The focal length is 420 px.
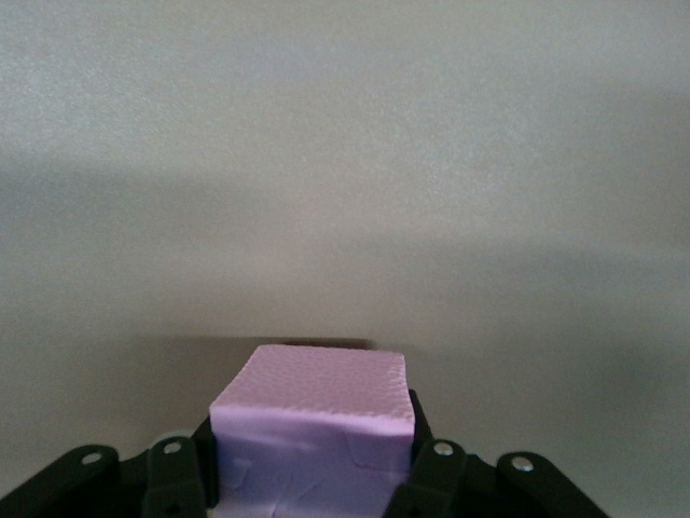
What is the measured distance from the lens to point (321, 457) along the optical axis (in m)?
0.114

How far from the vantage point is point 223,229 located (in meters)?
0.172

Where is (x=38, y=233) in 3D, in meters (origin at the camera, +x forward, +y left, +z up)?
(0.164, 0.123, 0.012)

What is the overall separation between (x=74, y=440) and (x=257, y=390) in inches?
4.59

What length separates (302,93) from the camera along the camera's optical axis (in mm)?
165

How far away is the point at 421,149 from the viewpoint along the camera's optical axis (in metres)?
0.175

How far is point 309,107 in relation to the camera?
16.7 centimetres

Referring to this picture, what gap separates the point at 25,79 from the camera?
0.153 metres

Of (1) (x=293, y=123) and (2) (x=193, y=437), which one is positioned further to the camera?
(1) (x=293, y=123)

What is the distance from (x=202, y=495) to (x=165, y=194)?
4.63 inches

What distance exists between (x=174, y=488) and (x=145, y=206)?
0.373 ft

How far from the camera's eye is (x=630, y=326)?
0.204m

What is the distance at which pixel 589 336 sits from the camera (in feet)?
0.663

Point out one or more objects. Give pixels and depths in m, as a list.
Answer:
- pale purple block [313, 426]: 0.112 m

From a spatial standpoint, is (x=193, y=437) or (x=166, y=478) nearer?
(x=166, y=478)

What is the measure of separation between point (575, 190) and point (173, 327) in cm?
18.7

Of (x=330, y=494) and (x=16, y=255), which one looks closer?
(x=330, y=494)

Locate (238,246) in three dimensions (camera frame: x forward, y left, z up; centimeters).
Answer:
(17.4, 4.6, 0.7)
